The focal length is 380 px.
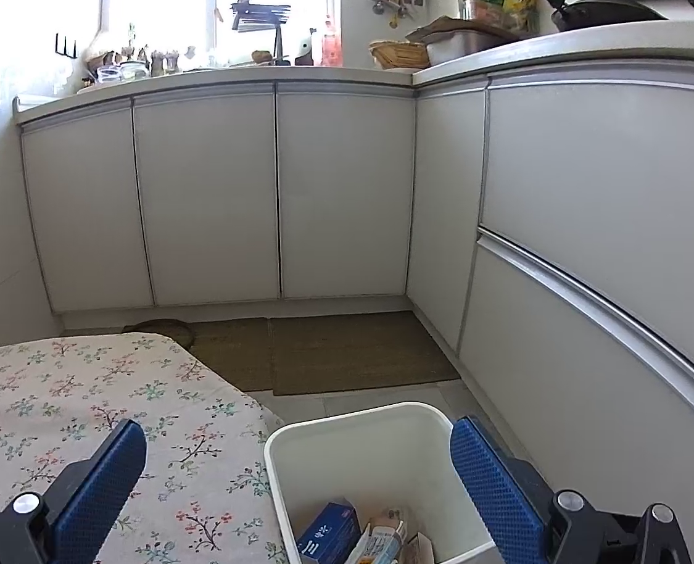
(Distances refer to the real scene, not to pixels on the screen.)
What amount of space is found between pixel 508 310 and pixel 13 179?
4.387ft

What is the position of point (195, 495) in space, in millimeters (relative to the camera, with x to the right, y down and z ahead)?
(-145, 209, 310)

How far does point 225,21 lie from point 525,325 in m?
1.649

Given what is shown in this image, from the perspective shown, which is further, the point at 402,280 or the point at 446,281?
the point at 402,280

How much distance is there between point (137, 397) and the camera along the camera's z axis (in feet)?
1.441

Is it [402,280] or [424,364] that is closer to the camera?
[424,364]

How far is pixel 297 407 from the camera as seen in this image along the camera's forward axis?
2.731 ft

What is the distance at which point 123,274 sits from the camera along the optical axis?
40.54 inches

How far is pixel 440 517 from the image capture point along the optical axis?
423 millimetres

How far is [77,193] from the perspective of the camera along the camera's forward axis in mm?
903

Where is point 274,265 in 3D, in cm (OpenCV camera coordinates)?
(-21.6, -5.0, 112.5)

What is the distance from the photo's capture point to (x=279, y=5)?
3.752 feet

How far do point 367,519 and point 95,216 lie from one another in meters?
1.060

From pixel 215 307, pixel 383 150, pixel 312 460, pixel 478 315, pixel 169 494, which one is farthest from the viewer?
pixel 215 307

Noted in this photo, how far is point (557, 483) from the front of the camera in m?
0.492

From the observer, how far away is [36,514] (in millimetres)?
46

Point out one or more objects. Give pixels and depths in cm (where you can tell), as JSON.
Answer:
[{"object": "black pan", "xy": [590, 8]}, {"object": "blue box", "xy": [329, 535], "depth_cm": 39.7}]

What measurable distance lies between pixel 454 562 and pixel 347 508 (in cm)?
22.2
